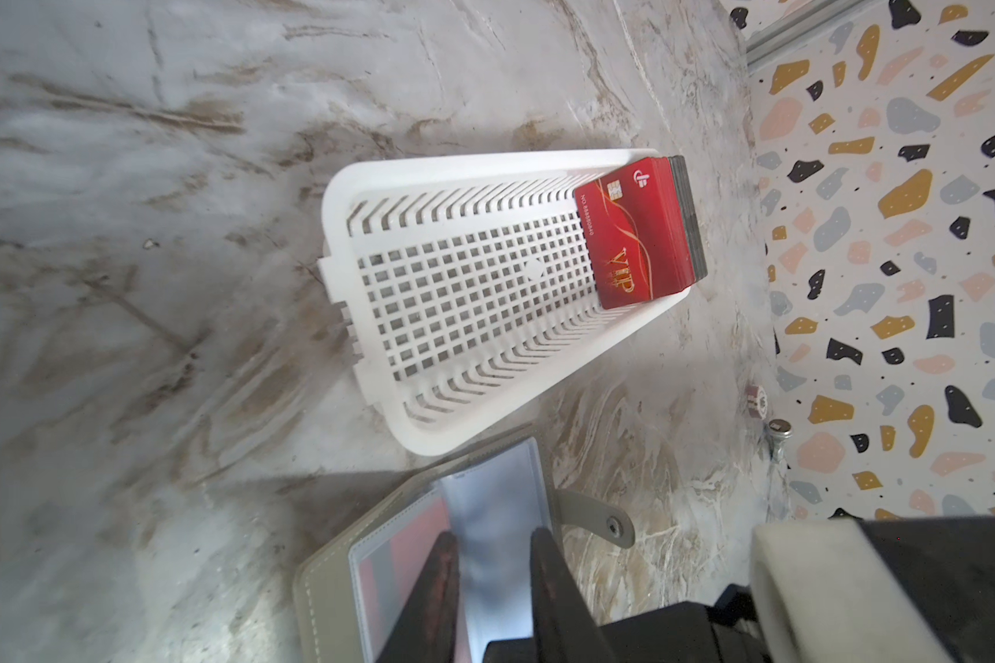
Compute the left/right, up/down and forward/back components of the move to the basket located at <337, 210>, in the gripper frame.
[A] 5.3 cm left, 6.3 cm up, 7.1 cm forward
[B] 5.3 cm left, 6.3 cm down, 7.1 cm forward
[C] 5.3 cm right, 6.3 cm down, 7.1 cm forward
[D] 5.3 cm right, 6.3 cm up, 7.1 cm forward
A
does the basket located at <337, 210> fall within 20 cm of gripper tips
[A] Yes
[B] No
A
